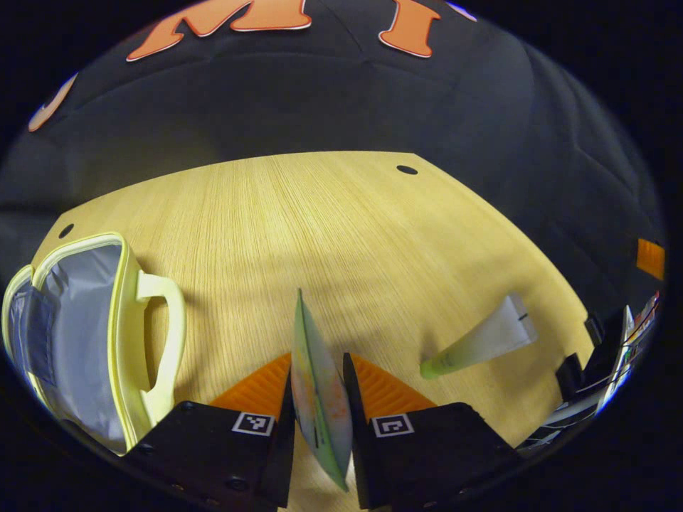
Compared with the flat packet at <314, 377>, is the tube at <481, 340> farther from the camera?
Yes
If I'm looking through this camera, how far away is the point at <178, 378> in mm?
From where the picture was taken, the point at <178, 378> is about 146 mm away.
If you measured straight from the flat packet at <314, 377> to the tube at <481, 340> with a ruler, what would you get in mm?
The straight-line distance between the flat packet at <314, 377> and the tube at <481, 340> is 110 mm.
Any idea how far the point at <287, 311> is from the point at <363, 191> in mm?
Measured point to point, the point at <287, 311> and the point at <363, 191> are 316 mm apart.
Is the point at <287, 311> or is the point at <280, 407> the farther one from the camera?
Depth comparison of the point at <287, 311> and the point at <280, 407>: the farther is the point at <287, 311>.
Please determine whether the point at <363, 191> is closer to the camera than the point at <316, 384>.
No
Distance of the point at <200, 117> from the lens in mm?
In this image, the depth of the point at <200, 117> is roughly 333 mm.
the depth at the point at <457, 320> in mm?
The point at <457, 320> is at a depth of 244 mm.
